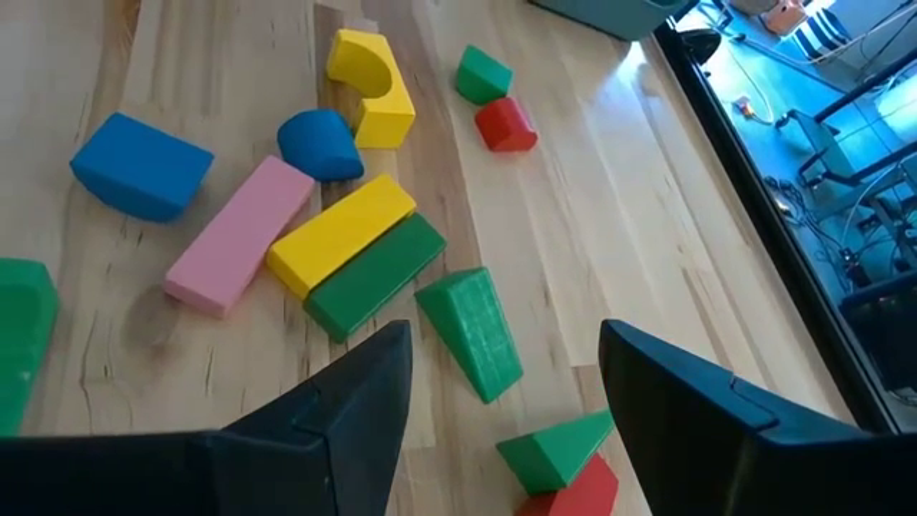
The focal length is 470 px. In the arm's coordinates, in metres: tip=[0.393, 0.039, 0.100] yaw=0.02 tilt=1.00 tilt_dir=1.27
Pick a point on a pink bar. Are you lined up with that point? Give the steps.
Pink bar: at (208, 278)
Where the gripper would land if lowered vertically: (376, 431)
Error right in the picture: about -0.076 m
Error up in the picture: about 0.046 m
Picture right, in the arm's axes = (cos(yaw), sin(yaw)) = (cos(0.02), sin(0.02)) = (1.000, 0.020)
Picture up, in the arm's axes = (-sin(yaw), cos(yaw)) = (-0.020, 1.000)
Move = error right * picture right + error up * picture up = -0.076 * (1.000, 0.020) + 0.046 * (-0.020, 1.000) = (-0.077, 0.044) m
Target = tip + move = (0.393, 0.039) + (-0.077, 0.044) = (0.316, 0.083) m
Length of the move = sqrt((-0.077)^2 + 0.044^2) = 0.089 m
Lined up (within 0.02 m)? 0.089 >= 0.02, so no
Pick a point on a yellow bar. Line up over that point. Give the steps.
Yellow bar: at (310, 252)
Where the gripper would land if lowered vertically: (376, 431)
Error right in the picture: about -0.042 m
Error up in the picture: about 0.068 m
Picture right, in the arm's axes = (cos(yaw), sin(yaw)) = (cos(0.02), sin(0.02)) = (1.000, 0.020)
Picture up, in the arm's axes = (-sin(yaw), cos(yaw)) = (-0.020, 1.000)
Move = error right * picture right + error up * picture up = -0.042 * (1.000, 0.020) + 0.068 * (-0.020, 1.000) = (-0.043, 0.067) m
Target = tip + move = (0.393, 0.039) + (-0.043, 0.067) = (0.350, 0.106) m
Length of the move = sqrt((-0.043)^2 + 0.067^2) = 0.080 m
Lined up before moving (within 0.02 m)? 0.080 >= 0.02, so no
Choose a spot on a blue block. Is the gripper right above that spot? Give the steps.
Blue block: at (138, 166)
Where the gripper would land if lowered vertically: (376, 431)
Error right in the picture: about -0.110 m
Error up in the picture: about 0.082 m
Picture right, in the arm's axes = (cos(yaw), sin(yaw)) = (cos(0.02), sin(0.02)) = (1.000, 0.020)
Picture up, in the arm's axes = (-sin(yaw), cos(yaw)) = (-0.020, 1.000)
Move = error right * picture right + error up * picture up = -0.110 * (1.000, 0.020) + 0.082 * (-0.020, 1.000) = (-0.112, 0.080) m
Target = tip + move = (0.393, 0.039) + (-0.112, 0.080) = (0.281, 0.119) m
Length of the move = sqrt((-0.112)^2 + 0.080^2) = 0.138 m
Lined up (within 0.02 m)? 0.138 >= 0.02, so no
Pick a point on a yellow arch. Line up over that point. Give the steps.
Yellow arch: at (361, 59)
Where the gripper would land if lowered vertically: (376, 431)
Error right in the picture: about -0.037 m
Error up in the picture: about 0.195 m
Picture right, in the arm's axes = (cos(yaw), sin(yaw)) = (cos(0.02), sin(0.02)) = (1.000, 0.020)
Picture up, in the arm's axes = (-sin(yaw), cos(yaw)) = (-0.020, 1.000)
Move = error right * picture right + error up * picture up = -0.037 * (1.000, 0.020) + 0.195 * (-0.020, 1.000) = (-0.041, 0.194) m
Target = tip + move = (0.393, 0.039) + (-0.041, 0.194) = (0.352, 0.233) m
Length of the move = sqrt((-0.041)^2 + 0.194^2) = 0.198 m
Lined up before moving (within 0.02 m)? 0.198 >= 0.02, so no
